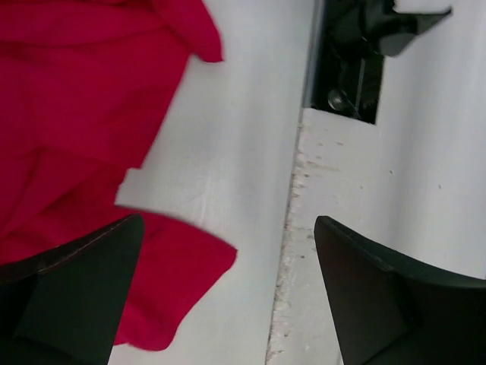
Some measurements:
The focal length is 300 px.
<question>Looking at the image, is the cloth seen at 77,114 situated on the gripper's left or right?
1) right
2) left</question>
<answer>2</answer>
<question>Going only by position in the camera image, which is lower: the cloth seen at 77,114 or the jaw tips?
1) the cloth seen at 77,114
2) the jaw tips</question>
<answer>2</answer>
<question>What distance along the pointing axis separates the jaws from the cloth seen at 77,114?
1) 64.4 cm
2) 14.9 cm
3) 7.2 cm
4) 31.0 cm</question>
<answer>2</answer>
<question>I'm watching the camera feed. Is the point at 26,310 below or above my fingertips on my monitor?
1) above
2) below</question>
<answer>2</answer>
